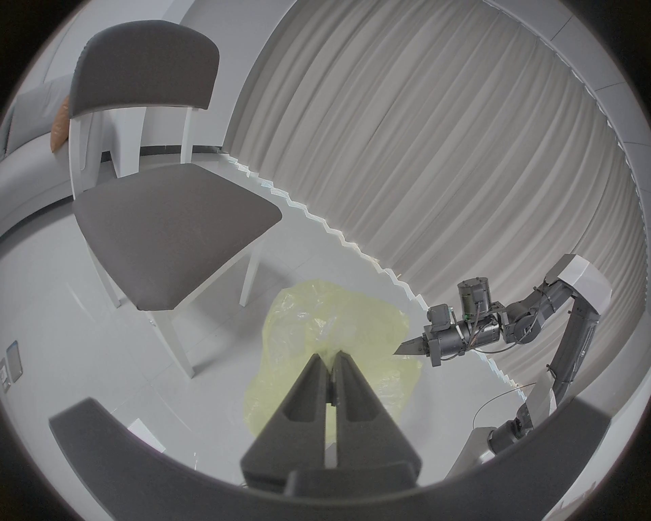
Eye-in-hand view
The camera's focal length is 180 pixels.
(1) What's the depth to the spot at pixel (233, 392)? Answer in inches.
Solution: 16.8 in.
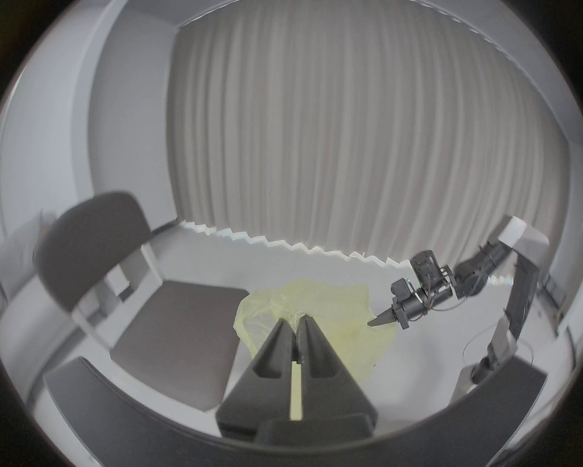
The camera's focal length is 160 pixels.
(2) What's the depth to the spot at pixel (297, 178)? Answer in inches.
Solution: 52.3 in.
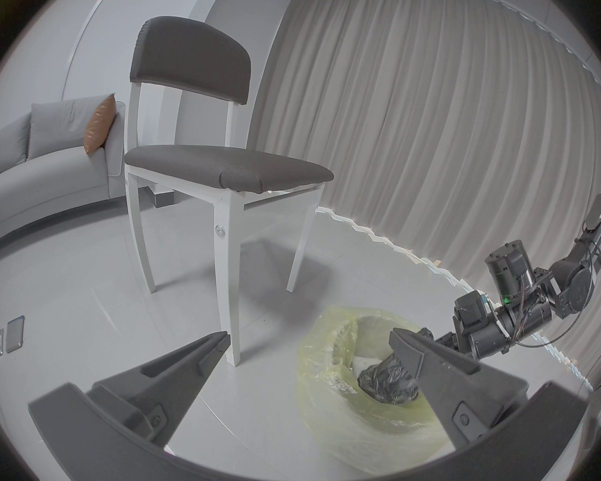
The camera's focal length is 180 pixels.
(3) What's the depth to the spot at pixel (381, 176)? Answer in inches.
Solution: 50.8 in.
